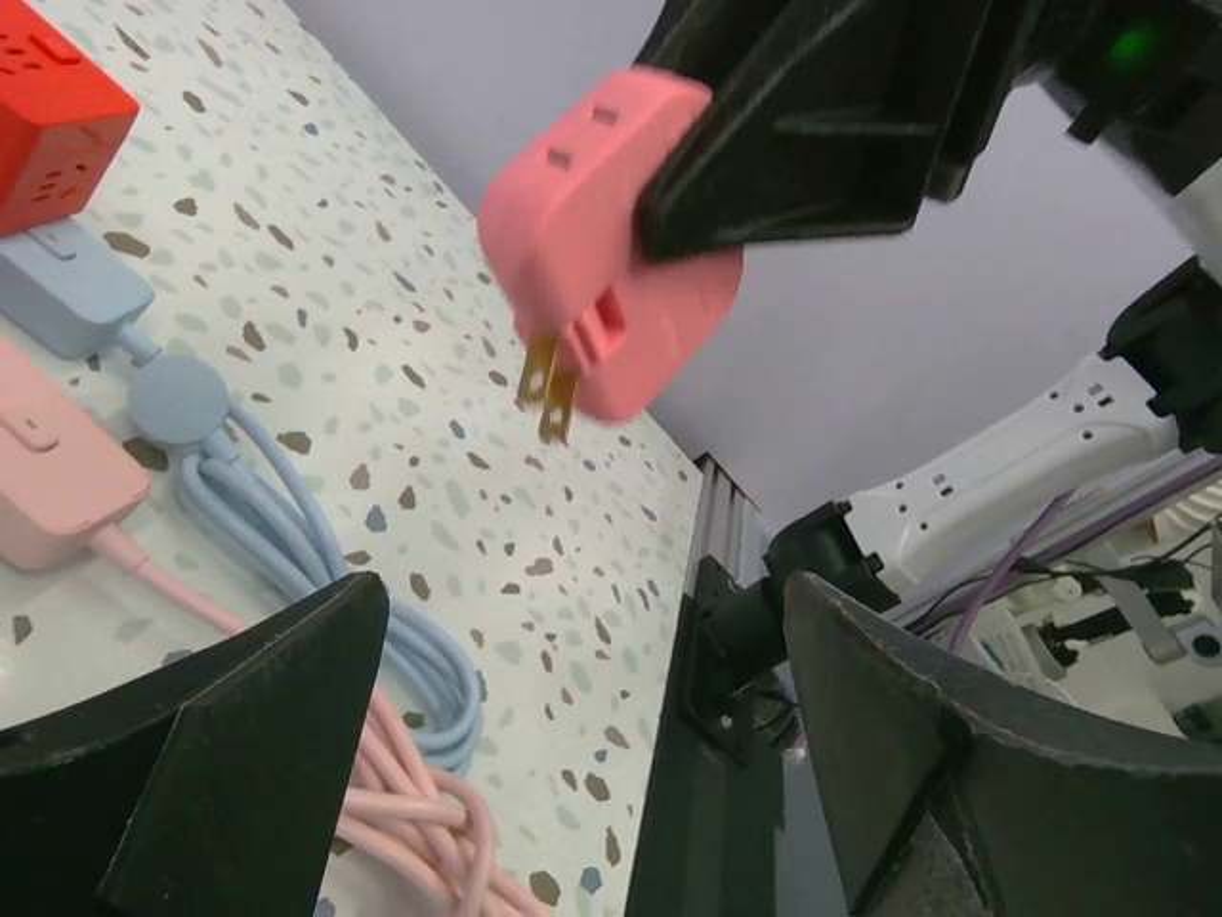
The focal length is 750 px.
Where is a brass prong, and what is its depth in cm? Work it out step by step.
Location: (558, 405)
Edge pixels: (552, 439), (565, 374)
Size in pixels = √((565 - 552)² + (439 - 374)²) = 66 px
Real size ≈ 1.5 cm
Distance from the camera = focal length × real size / size in pixels = 750 × 1.5 / 66 = 17.0 cm
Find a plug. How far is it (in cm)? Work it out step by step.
Location: (608, 323)
Edge pixels: (580, 104), (652, 399)
Size in pixels = √((652 - 580)² + (399 - 104)²) = 304 px
Real size ≈ 6.7 cm
Distance from the camera = focal length × real size / size in pixels = 750 × 6.7 / 304 = 16.5 cm
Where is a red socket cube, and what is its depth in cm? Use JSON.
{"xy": [65, 115], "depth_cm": 26.2}
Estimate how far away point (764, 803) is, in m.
0.512
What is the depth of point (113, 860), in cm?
6.8
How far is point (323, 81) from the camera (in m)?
0.653
